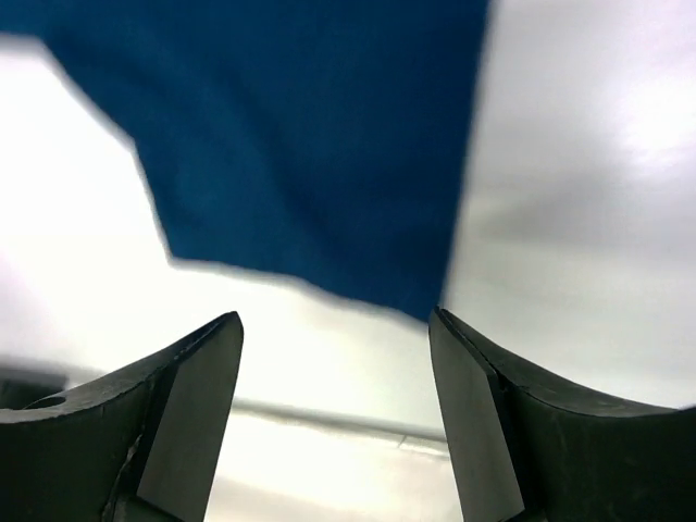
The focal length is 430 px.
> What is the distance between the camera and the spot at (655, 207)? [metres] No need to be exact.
0.15 metres
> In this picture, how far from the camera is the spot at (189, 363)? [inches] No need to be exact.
4 inches
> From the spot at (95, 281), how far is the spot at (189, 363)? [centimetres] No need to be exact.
25 centimetres
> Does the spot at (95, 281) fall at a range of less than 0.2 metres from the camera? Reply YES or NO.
NO
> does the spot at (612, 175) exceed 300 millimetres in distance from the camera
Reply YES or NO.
NO
